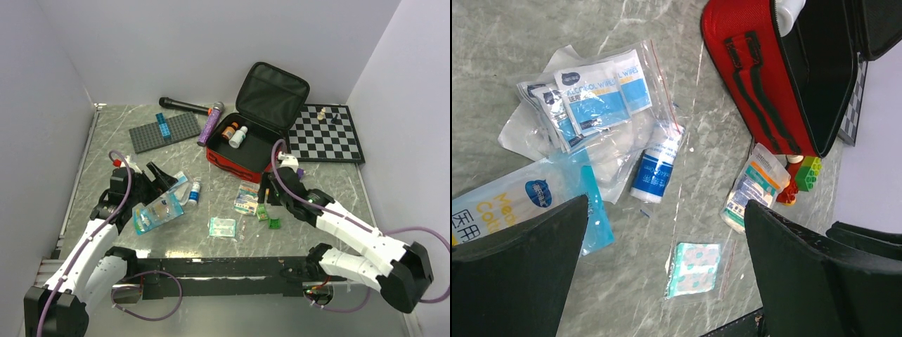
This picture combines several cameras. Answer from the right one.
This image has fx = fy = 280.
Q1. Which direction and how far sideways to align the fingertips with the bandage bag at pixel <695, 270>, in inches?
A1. 1.2in to the right

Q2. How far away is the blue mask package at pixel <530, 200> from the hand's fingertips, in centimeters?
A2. 10.7cm

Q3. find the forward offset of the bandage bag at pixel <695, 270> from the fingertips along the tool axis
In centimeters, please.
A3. 4.5cm

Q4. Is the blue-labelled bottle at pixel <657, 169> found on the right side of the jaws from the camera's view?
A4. No

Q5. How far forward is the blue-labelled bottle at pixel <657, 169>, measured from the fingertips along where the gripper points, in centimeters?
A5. 8.6cm

